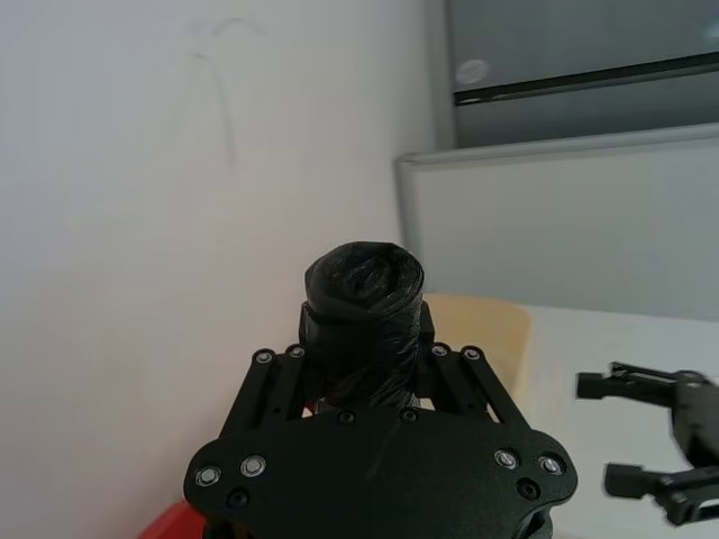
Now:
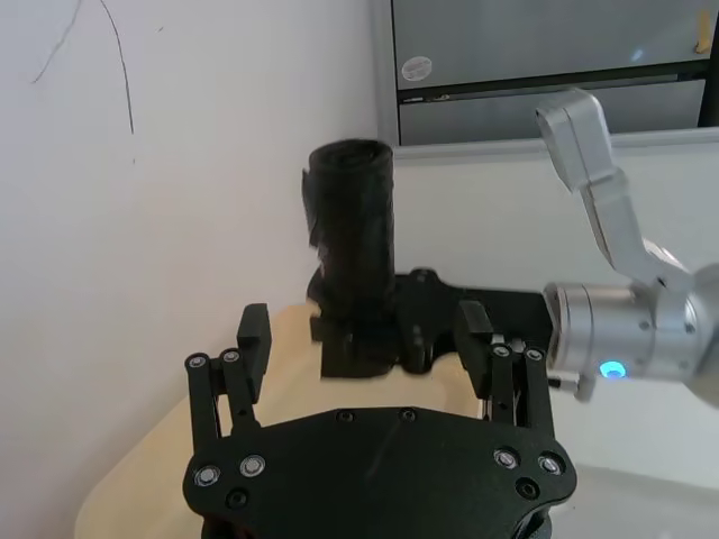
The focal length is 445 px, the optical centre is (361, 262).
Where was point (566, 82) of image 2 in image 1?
[631, 74]
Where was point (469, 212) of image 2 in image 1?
[526, 208]
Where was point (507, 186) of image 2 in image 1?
[562, 183]
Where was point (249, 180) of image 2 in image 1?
[327, 191]
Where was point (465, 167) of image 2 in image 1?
[521, 167]
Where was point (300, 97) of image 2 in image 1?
[368, 114]
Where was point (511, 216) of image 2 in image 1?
[567, 210]
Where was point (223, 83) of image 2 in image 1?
[305, 115]
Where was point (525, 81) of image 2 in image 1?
[584, 75]
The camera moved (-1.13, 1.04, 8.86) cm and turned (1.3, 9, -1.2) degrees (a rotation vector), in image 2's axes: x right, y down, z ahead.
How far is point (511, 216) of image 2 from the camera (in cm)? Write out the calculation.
Same point in image 1: (567, 210)
Lens distortion: small
With the camera's turn undone = (567, 210) rotated by (-1.3, -9, 1.2) degrees = (488, 226)
Disparity in x = 488 - 511 = -23 px
Pixels from centre = 488 - 361 = 127 px
Depth = (focal length × move right - pixels from centre × move ahead) / disparity = (445 × (-1.13) - 127 × 8.86) / (-23) = (-502.85 - 1125.22) / (-23) = -1628.07 / (-23) = 70.8 cm
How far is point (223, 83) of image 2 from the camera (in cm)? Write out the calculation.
Same point in image 1: (305, 115)
Lens distortion: small
With the camera's turn undone = (305, 115) rotated by (-1.3, -9, 1.2) degrees = (236, 120)
Disparity in y = 120 - 83 = 37 px
Pixels from centre = 120 - 262 = -142 px
Depth = (focal length × move down - pixels from centre × move ahead) / disparity = (445 × 1.04 - (-142) × 8.86) / 37 = (462.8 - (-1258.12)) / 37 = 1720.92 / 37 = 46.5 cm
